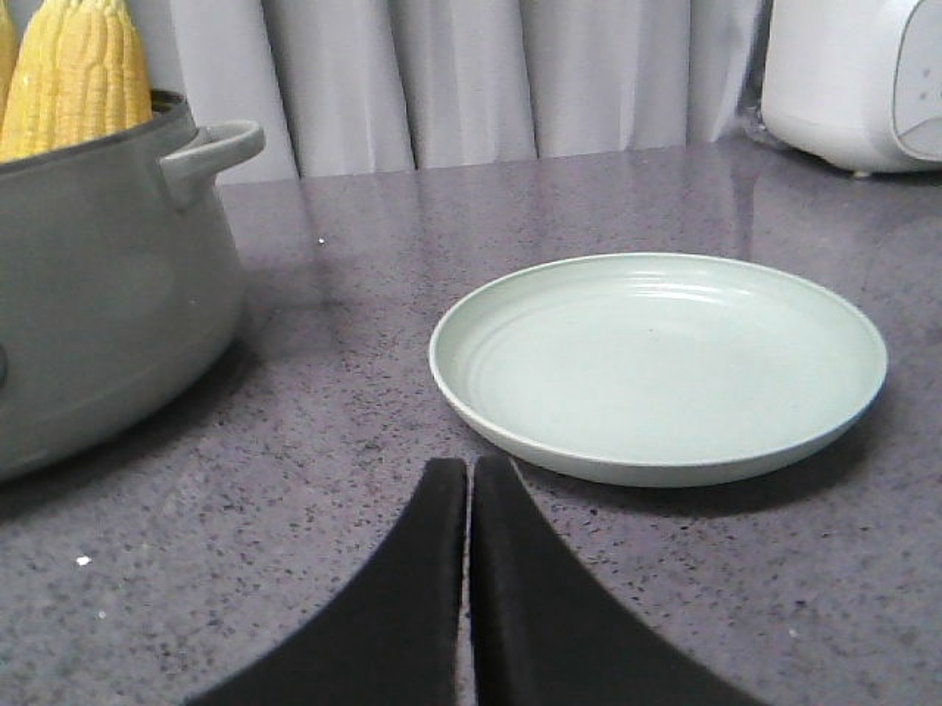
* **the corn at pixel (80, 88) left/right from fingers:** left 19.3 cm
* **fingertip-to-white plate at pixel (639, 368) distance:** 24.5 cm
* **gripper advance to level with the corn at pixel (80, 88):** 29.0 cm
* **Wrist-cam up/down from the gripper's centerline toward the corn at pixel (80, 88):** up
